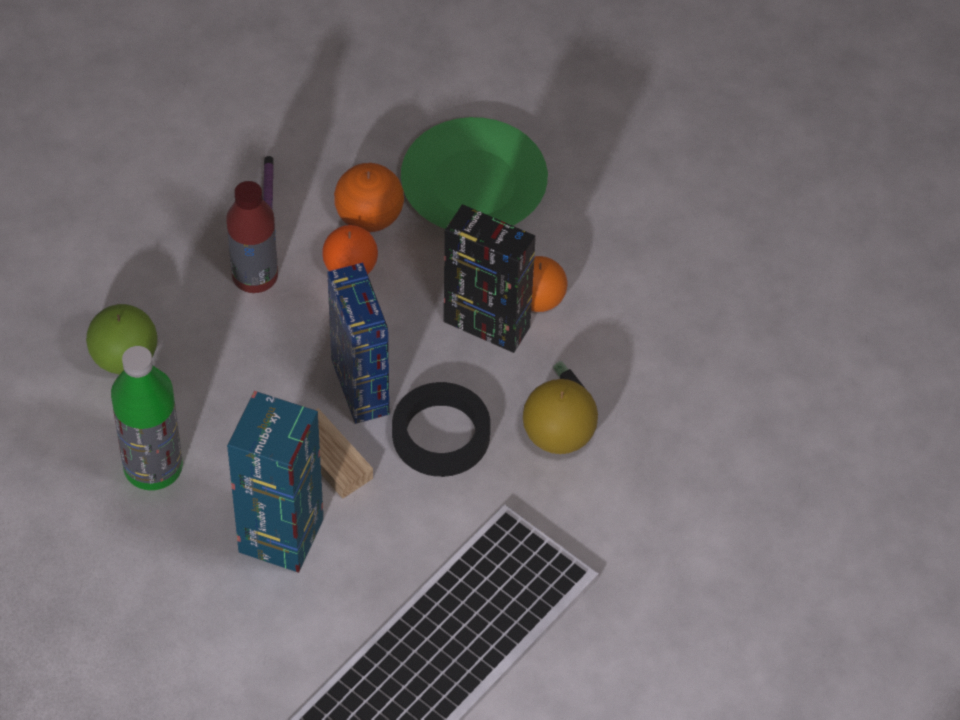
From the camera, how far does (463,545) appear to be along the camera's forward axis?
9.681 feet

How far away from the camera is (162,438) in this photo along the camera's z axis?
292.1cm

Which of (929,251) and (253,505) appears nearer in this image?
(253,505)

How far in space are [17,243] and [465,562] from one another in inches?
26.04

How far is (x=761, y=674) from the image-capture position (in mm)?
2887

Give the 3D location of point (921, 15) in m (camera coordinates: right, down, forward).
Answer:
(0.537, -0.419, 3.391)

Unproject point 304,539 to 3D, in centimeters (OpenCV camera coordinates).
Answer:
(-18.4, 18.8, 292.0)

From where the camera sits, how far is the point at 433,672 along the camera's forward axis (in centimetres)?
286.2

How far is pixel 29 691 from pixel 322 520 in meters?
0.358

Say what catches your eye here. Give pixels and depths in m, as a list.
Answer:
- bottle (252, 240): 3.060 m

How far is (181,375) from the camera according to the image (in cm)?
307.9

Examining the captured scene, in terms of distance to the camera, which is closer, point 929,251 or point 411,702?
point 411,702

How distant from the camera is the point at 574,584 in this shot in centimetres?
292.3

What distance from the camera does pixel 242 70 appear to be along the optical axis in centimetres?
332.3

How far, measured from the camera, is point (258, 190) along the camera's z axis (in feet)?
9.943

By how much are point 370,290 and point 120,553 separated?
38.4cm

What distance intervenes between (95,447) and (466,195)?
0.529m

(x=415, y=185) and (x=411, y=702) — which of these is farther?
(x=415, y=185)
